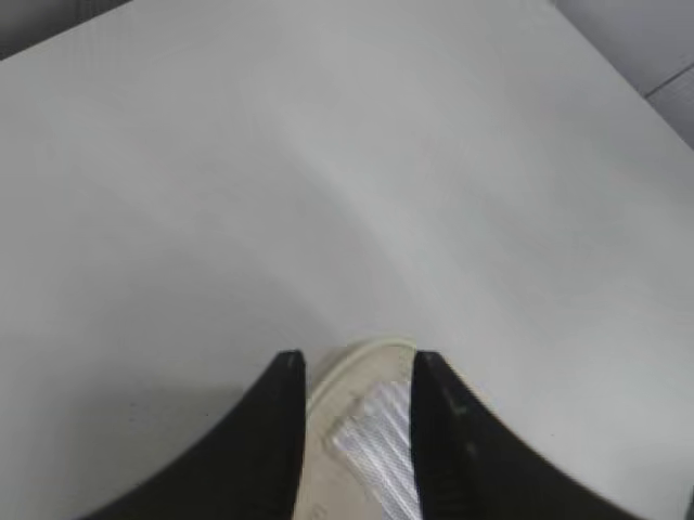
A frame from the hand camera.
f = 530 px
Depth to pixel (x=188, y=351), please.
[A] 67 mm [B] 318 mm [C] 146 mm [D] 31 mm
B

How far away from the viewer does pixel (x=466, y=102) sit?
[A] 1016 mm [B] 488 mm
B

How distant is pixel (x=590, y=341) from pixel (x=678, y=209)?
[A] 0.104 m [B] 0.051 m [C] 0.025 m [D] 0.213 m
D

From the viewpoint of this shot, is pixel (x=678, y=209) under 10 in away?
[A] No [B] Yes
A

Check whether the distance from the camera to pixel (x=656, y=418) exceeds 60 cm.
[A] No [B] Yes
A

